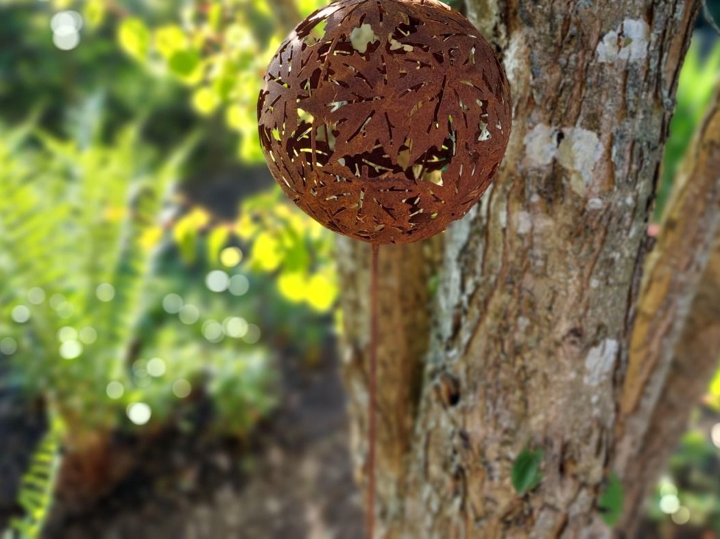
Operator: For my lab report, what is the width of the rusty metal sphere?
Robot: 17.9 centimetres
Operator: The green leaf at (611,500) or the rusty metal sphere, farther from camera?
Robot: the green leaf
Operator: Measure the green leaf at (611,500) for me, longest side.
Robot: 5.2 centimetres
